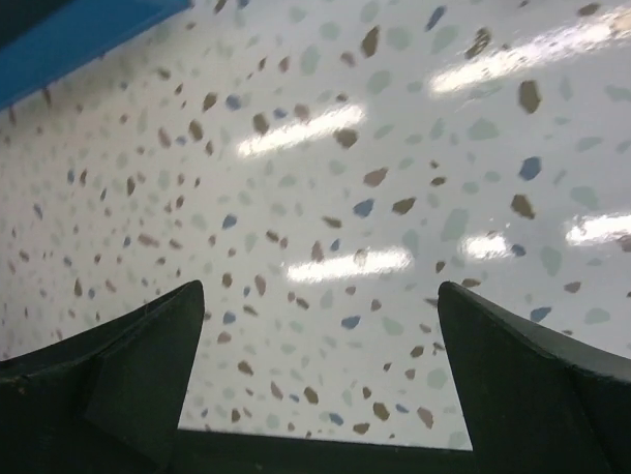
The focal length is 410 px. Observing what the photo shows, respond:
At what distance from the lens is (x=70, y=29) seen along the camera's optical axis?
15.57 inches

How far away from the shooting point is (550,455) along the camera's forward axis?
0.246 feet

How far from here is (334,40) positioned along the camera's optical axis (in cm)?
30.0

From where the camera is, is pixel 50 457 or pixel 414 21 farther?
pixel 414 21

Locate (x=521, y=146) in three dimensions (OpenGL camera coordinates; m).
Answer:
(0.136, 0.059, -0.264)

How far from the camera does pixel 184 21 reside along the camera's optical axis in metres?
0.35

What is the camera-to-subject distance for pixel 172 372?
0.386 feet

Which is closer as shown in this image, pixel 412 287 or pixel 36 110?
pixel 412 287

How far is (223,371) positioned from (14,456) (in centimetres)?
39.8

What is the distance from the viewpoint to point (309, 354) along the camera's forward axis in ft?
1.25

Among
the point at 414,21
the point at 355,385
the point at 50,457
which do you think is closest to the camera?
the point at 50,457

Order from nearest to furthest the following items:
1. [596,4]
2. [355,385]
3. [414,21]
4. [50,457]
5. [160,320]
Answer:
1. [50,457]
2. [160,320]
3. [596,4]
4. [414,21]
5. [355,385]

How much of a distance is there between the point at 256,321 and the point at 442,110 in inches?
10.06

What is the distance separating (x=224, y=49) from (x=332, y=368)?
11.63 inches

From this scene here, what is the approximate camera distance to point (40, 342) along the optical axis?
593 mm

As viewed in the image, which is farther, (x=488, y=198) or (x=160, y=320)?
(x=488, y=198)

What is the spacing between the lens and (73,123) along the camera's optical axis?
0.45 m

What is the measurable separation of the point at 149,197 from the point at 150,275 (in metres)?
0.09

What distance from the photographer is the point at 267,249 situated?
374 millimetres

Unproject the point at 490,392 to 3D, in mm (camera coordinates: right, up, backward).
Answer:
(45, -40, -101)

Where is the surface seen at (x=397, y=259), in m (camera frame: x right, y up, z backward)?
(0.065, -0.018, -0.321)

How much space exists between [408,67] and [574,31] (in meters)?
0.10

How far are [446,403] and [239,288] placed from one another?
214 mm
